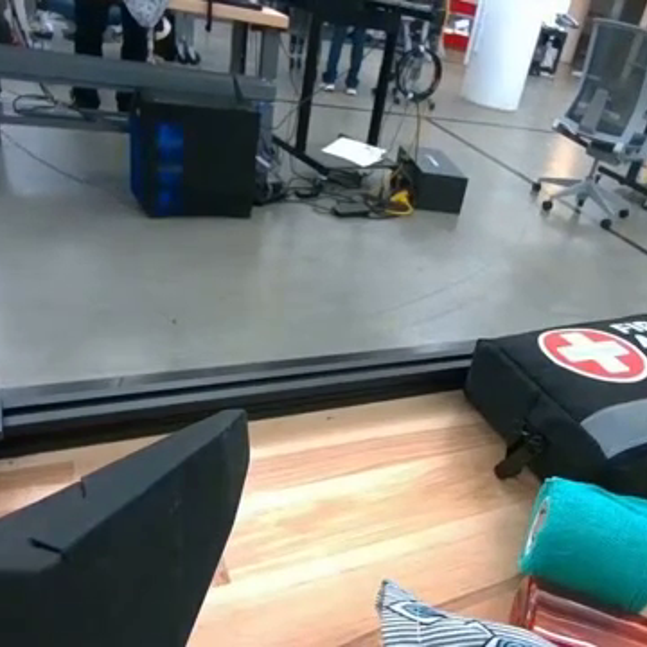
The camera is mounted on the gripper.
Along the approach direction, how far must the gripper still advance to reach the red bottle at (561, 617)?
Around 84 millimetres
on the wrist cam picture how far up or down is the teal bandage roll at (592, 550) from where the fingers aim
119 millimetres down
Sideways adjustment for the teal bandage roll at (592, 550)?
70 millimetres right
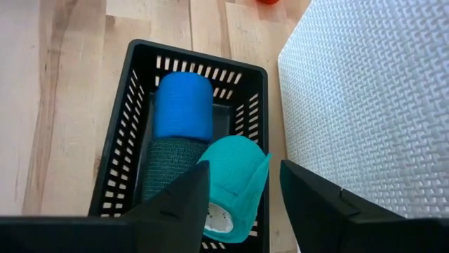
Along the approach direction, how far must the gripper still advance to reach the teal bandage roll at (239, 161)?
Around 23 millimetres
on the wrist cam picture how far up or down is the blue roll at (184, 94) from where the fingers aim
20 millimetres up
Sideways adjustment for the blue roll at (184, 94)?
42 millimetres left
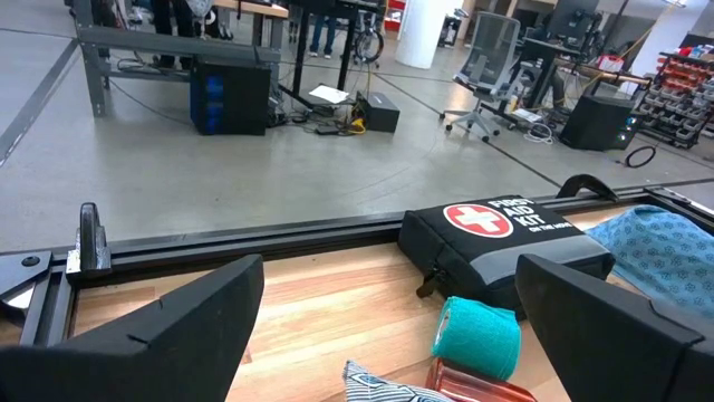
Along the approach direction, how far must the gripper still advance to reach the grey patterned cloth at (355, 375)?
Around 55 millimetres
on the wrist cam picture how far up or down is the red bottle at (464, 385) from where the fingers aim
135 millimetres down
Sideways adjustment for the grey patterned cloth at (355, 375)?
13 millimetres left
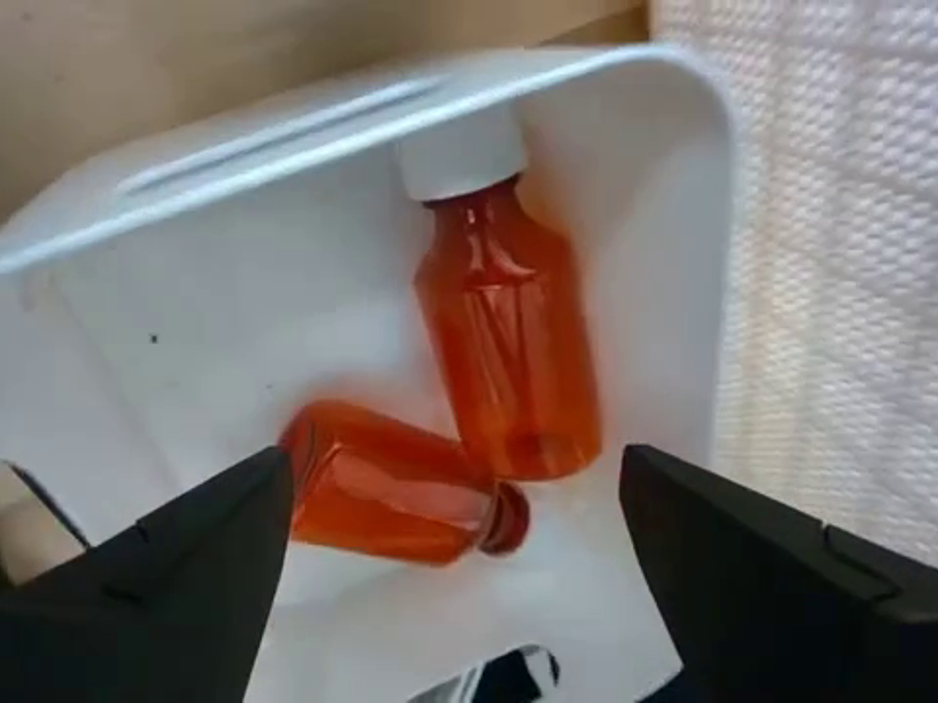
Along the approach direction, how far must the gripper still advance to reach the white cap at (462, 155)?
Around 66 millimetres
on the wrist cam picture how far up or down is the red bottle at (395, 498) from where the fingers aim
47 millimetres down
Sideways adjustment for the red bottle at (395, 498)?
13 millimetres left
